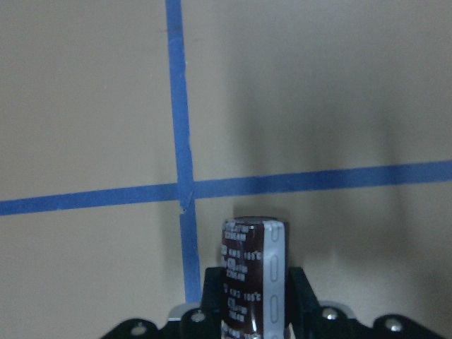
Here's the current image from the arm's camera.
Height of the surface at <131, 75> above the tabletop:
0.0 centimeters.
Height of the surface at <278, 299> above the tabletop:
3.2 centimeters.
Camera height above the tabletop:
17.6 centimeters.
